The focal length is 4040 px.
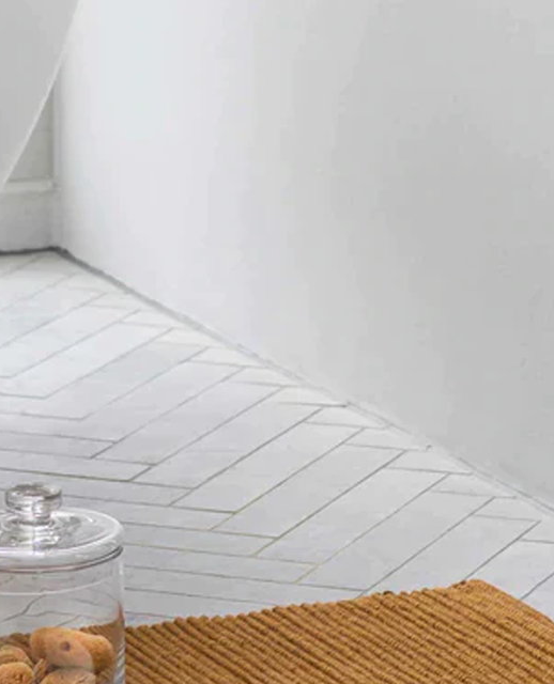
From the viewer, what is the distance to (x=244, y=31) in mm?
5859

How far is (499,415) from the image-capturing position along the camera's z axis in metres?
5.14

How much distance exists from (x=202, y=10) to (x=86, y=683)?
2.34m

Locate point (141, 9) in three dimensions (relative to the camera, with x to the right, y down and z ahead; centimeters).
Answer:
(-21, -52, 633)

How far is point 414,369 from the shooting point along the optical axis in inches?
213

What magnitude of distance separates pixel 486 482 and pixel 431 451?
0.20 meters

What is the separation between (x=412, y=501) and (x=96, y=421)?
1.96 feet

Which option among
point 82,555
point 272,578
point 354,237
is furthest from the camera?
point 354,237

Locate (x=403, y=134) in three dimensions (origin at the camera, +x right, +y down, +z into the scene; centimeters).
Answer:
(17, -27, 532)

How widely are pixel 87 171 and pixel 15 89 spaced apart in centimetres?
189

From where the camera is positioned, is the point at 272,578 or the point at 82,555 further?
the point at 272,578

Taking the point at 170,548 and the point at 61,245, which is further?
the point at 61,245

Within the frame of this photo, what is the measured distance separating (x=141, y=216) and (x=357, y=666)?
2.33 metres

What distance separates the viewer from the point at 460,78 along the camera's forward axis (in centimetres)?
511

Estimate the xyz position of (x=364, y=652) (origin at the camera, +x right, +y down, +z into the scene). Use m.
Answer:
(0.09, 0.33, 4.23)

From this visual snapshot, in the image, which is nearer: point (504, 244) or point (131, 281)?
point (504, 244)

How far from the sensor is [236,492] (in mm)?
5081

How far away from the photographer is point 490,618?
14.3ft

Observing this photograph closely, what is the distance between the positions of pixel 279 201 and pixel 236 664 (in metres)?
1.72

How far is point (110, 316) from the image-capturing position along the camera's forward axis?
20.5ft

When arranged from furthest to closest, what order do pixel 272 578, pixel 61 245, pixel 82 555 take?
pixel 61 245, pixel 272 578, pixel 82 555

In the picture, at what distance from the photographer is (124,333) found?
6120mm

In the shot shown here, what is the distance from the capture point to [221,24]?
5.95 m
